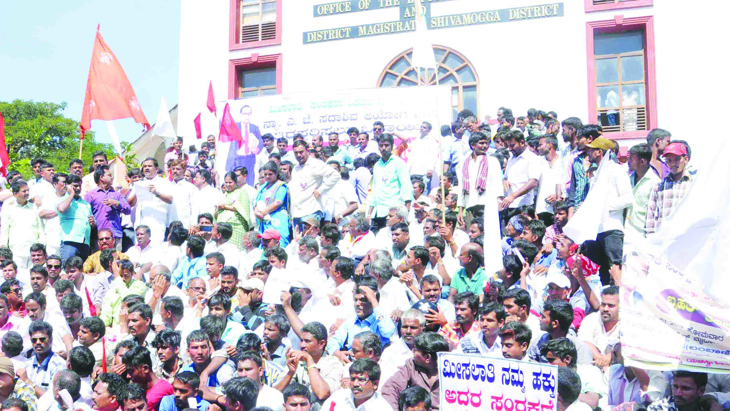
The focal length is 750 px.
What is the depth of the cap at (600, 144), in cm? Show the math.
Edge pixels: (590, 142), (614, 146)
True span ~ 22.5 cm
Span in pixels = sqrt((614 - 590)**2 + (146 - 142)**2) = 24 px
Distance from the camera = focal length * true span / span in pixels = 750 * 22.5 / 24 = 703.1 cm
